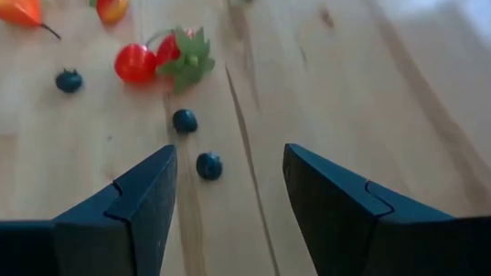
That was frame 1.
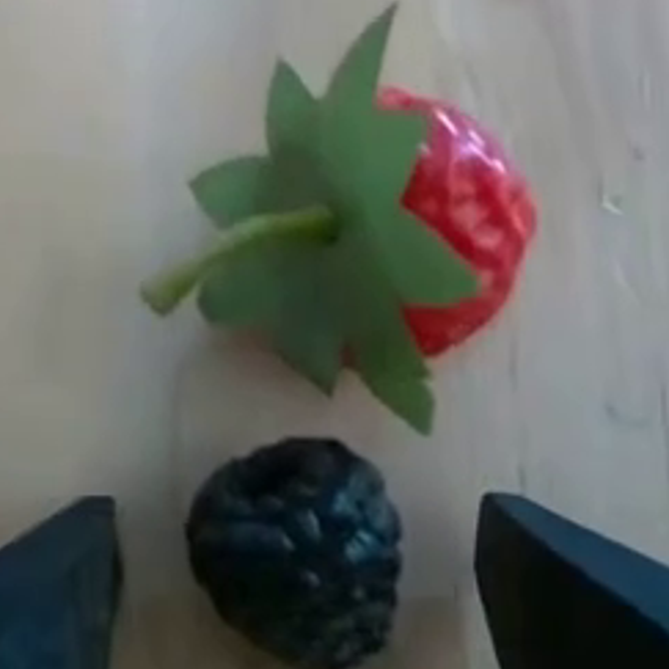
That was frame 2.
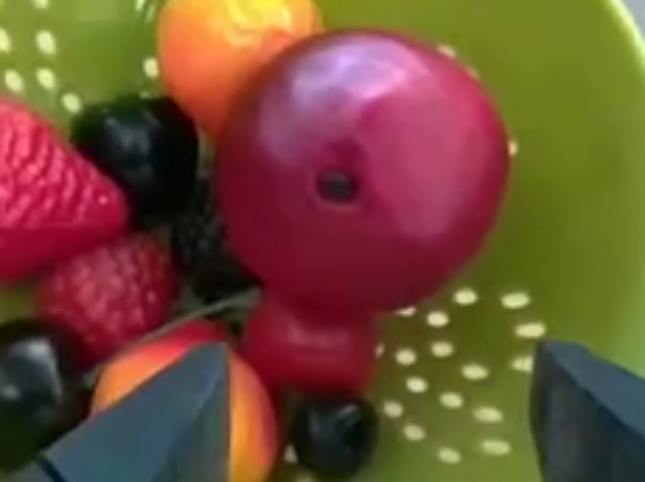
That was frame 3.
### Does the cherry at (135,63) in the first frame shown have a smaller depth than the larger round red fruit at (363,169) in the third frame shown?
nope

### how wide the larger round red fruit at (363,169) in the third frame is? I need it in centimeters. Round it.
around 5 cm

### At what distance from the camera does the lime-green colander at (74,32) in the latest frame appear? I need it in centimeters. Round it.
around 17 cm

